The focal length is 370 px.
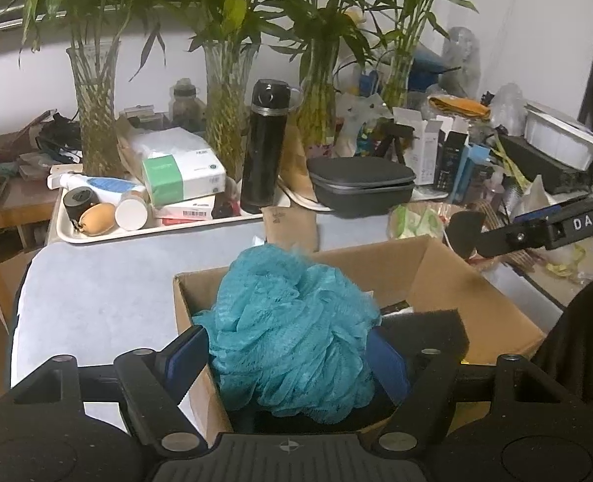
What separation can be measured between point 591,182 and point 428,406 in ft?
3.710

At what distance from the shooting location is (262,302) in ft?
0.731

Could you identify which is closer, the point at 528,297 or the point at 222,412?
the point at 222,412

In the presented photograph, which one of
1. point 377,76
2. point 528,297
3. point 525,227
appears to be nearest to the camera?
point 525,227

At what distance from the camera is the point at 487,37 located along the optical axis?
124.0cm

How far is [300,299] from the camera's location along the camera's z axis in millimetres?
230

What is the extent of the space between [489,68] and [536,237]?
1509 mm

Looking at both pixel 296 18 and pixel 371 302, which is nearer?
pixel 371 302

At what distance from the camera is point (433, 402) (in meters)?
0.069

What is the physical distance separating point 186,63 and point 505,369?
121.6 centimetres

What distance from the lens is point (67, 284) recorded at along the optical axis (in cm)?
44.2

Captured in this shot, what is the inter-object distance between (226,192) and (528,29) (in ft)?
4.485

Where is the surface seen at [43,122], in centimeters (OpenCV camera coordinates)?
(-77.2, -36.8, 88.4)

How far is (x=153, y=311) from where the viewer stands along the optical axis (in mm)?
432

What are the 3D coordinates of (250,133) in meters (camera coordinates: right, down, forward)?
(-0.076, -0.180, 0.593)

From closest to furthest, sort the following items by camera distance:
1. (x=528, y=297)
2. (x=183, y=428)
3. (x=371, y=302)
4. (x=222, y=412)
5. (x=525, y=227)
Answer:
(x=183, y=428), (x=222, y=412), (x=525, y=227), (x=371, y=302), (x=528, y=297)

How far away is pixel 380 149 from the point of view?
2.764 ft

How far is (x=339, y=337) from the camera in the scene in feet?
0.701

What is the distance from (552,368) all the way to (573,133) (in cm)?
62.1

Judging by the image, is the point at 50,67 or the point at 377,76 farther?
the point at 377,76

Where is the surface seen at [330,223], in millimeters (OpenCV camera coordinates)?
(62, -31, 671)

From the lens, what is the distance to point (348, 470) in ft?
0.170

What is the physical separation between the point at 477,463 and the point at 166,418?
5.9 centimetres
